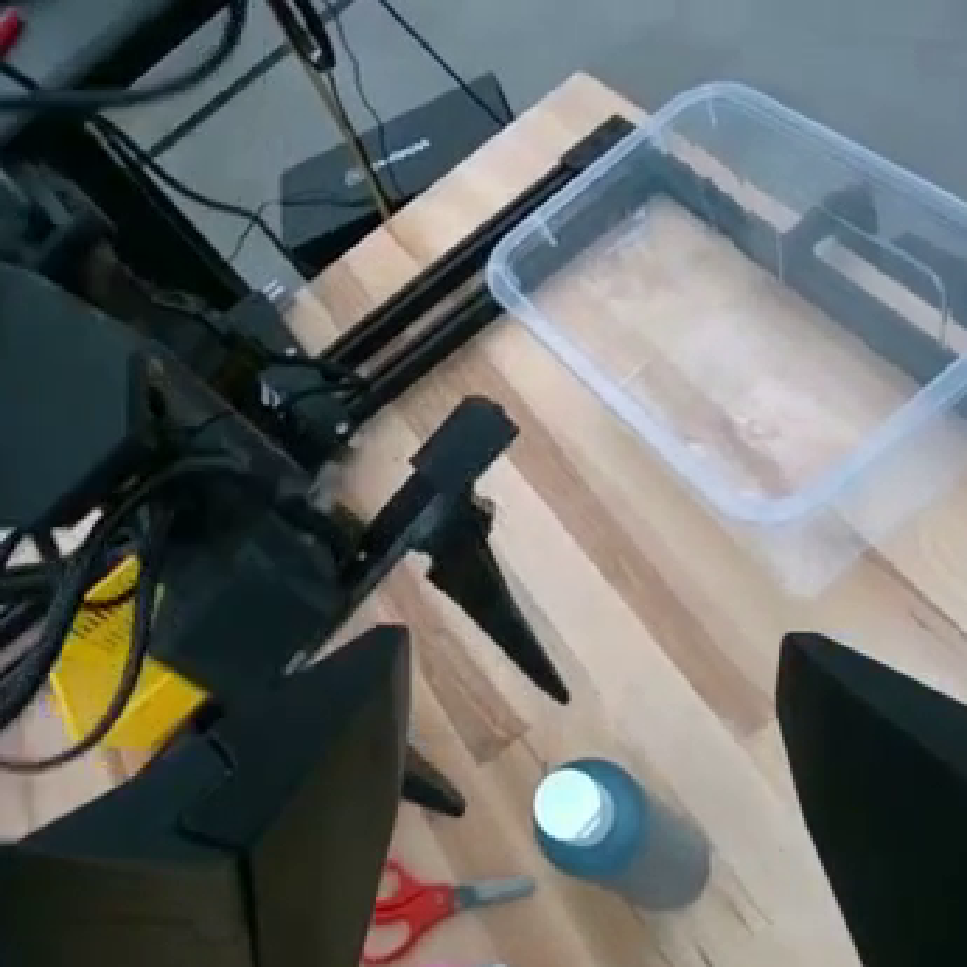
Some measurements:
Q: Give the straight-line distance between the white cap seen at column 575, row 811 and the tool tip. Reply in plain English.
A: Straight-line range from the fingertips to the white cap seen at column 575, row 811: 10.5 inches.
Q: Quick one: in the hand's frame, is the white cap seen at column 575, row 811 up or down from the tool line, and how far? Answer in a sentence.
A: The up/down move of the end effector in its own frame that lines it up with the white cap seen at column 575, row 811 is 7.1 inches down.
